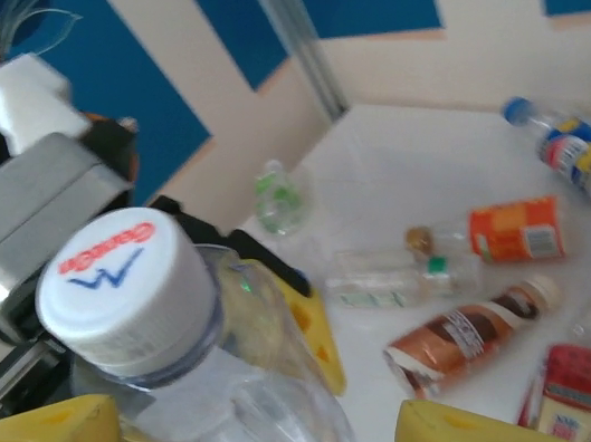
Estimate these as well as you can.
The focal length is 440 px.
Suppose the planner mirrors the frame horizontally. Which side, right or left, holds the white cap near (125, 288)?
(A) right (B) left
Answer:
A
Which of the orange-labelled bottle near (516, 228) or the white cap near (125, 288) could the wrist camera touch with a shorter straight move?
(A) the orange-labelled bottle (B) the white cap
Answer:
B
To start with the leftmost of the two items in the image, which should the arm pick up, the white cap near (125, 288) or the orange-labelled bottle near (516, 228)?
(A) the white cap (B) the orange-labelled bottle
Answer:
A
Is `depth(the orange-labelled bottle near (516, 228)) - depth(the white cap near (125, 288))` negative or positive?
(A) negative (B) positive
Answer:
B
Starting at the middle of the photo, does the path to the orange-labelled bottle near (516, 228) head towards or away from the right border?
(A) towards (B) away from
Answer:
A
